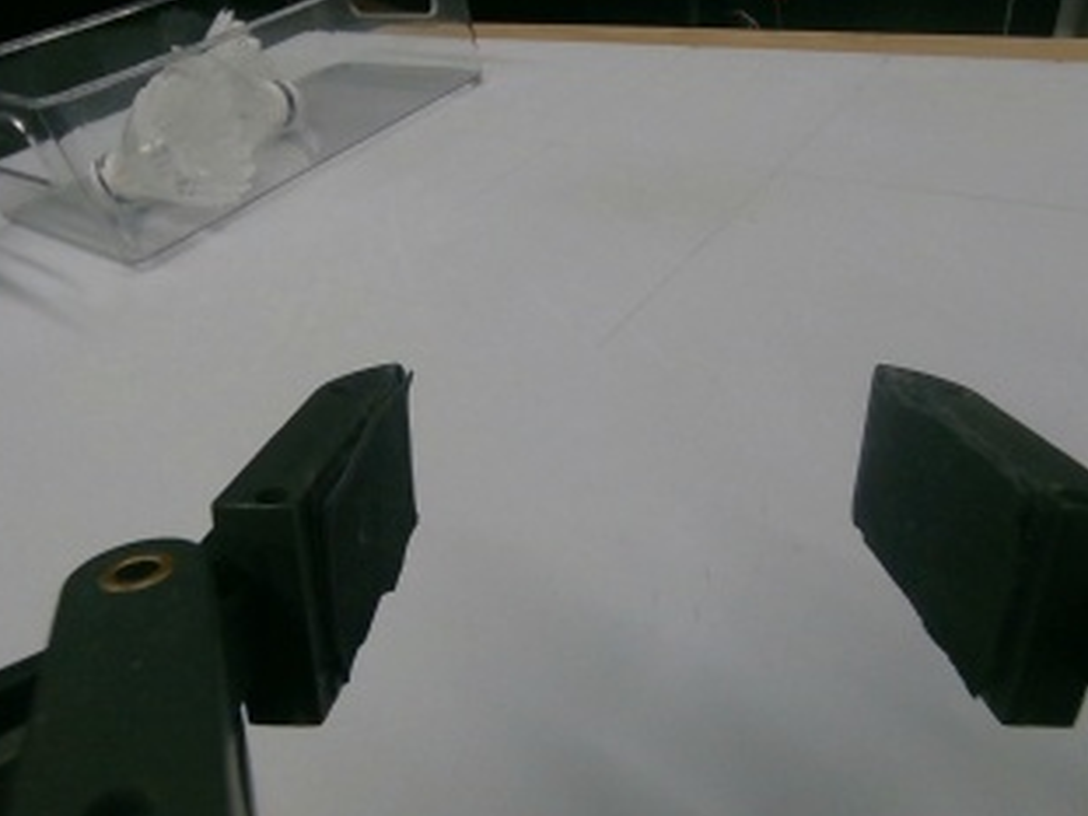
[request] Which border of the frame, right or left, lies furthest from the white plastic shuttlecock?
[a] left
[b] right
[reply] [b]
[request] Pushing the white plastic shuttlecock from its right side in the image, would it travel toward the middle or the edge of the photo?
[a] the edge
[b] the middle
[reply] [a]
[request] Where should a robot be, left or right of the box @ [138, 117], to pull it away from the side edge of the picture it's nearest?
[a] right
[b] left
[reply] [a]
